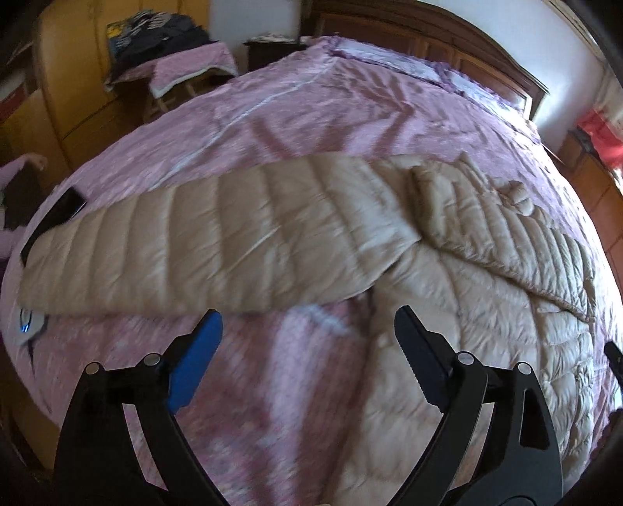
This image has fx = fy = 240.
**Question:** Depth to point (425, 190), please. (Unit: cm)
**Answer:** The camera is 21.5 cm from point (425, 190).

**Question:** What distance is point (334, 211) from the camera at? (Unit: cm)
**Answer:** It's about 19.0 cm away.

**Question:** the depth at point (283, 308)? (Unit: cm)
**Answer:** The depth is 15.5 cm.

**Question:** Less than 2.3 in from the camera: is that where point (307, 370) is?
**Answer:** No

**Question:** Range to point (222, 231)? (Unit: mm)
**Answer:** 179 mm or so.

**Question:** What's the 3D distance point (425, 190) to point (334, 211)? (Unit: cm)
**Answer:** Around 10.5 cm, point to point.

